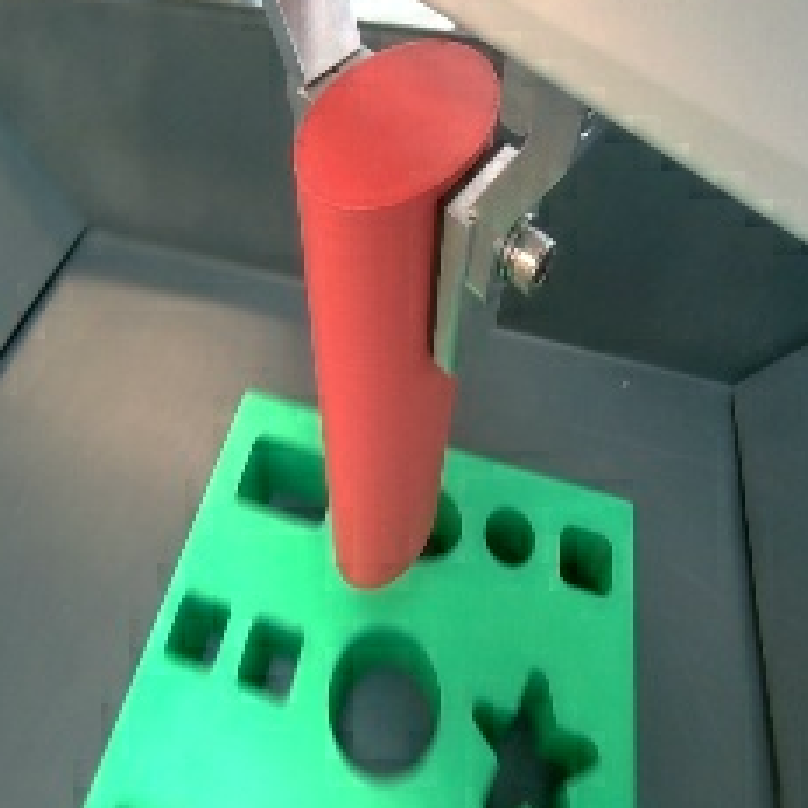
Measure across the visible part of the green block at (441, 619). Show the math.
Physical size ≈ 23.6 cm
Edges: (159, 619), (631, 619)
Size in the image = 631 - 159 = 472 px
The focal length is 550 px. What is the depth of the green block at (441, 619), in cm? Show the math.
Distance from the camera = focal length * physical size / size in the image = 550 * 23.6 / 472 = 27.5 cm
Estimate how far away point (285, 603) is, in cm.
27.7
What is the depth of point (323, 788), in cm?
23.8
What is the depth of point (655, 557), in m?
0.34
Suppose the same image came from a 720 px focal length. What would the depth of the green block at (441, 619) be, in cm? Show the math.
Distance from the camera = focal length * physical size / size in the image = 720 * 23.6 / 472 = 36.0 cm
